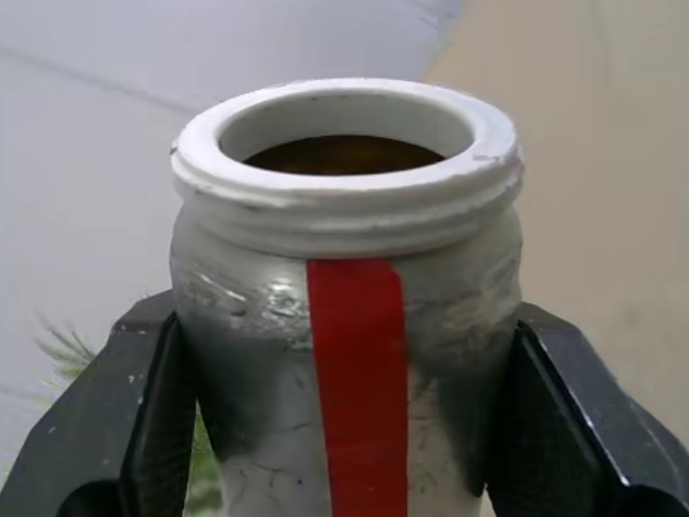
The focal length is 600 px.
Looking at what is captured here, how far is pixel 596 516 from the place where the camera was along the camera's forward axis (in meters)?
0.06

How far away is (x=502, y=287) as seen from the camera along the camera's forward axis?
2.82 inches

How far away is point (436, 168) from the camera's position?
0.07 meters

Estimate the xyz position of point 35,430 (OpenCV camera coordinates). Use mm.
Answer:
(-34, 19, 63)

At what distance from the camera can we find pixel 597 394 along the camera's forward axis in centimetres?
6.9

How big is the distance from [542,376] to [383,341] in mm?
22

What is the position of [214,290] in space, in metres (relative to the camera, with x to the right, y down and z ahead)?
(-0.015, 0.004, 0.069)

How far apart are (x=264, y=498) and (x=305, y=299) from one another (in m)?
0.03

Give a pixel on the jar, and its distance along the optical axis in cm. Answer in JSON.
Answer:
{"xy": [346, 335], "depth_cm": 6.4}

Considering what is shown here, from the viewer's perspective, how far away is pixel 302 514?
0.252 ft

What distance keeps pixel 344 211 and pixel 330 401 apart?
0.02 meters

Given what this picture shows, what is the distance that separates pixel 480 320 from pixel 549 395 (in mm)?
12

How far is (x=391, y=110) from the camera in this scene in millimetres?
82

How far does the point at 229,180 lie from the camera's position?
6.3cm

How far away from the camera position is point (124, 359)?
71 mm
